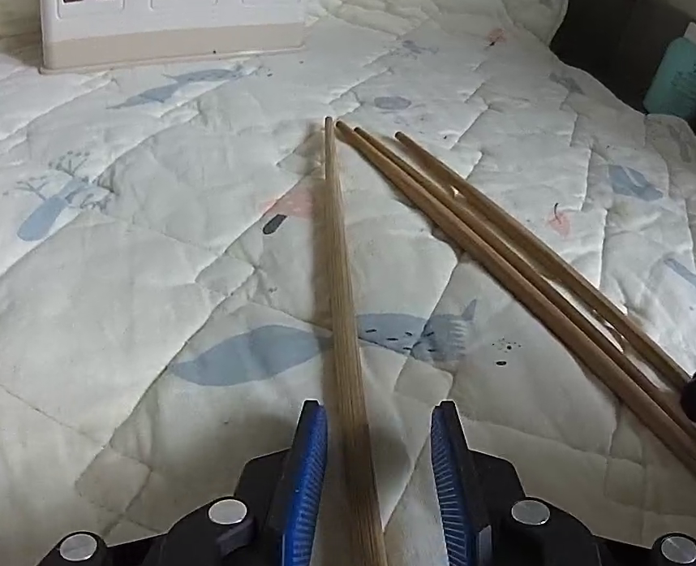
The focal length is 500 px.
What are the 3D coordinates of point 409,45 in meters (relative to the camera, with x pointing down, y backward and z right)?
(-0.204, -0.392, 0.050)

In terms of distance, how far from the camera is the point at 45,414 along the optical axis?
0.117 metres

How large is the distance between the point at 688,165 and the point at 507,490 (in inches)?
14.54

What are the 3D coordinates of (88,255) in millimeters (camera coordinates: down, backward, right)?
(-10, -161, -92)

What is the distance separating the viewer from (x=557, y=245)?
0.694ft

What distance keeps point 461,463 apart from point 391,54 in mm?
349

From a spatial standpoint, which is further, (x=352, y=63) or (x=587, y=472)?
(x=352, y=63)

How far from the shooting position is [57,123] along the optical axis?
0.221 metres

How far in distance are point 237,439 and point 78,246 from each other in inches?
3.76

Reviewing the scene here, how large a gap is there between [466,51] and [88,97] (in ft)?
1.048

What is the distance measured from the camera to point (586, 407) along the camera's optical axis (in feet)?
0.491

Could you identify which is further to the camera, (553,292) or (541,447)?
(553,292)

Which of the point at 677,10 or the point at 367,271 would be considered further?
the point at 677,10

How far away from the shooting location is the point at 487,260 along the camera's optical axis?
0.190 meters

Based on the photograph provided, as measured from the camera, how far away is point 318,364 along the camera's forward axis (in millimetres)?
147

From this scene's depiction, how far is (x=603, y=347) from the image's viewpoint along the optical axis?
164 mm

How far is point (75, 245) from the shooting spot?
0.163 meters

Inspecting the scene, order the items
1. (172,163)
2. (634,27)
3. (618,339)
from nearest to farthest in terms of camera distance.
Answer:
(618,339)
(172,163)
(634,27)

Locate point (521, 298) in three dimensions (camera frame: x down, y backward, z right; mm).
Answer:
(6, -180, 65)

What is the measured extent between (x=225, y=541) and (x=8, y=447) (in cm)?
8.0

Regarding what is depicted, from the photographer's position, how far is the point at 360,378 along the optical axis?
0.470ft

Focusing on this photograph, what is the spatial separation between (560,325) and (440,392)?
5.6 centimetres

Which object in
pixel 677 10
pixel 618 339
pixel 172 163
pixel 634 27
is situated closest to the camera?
pixel 618 339
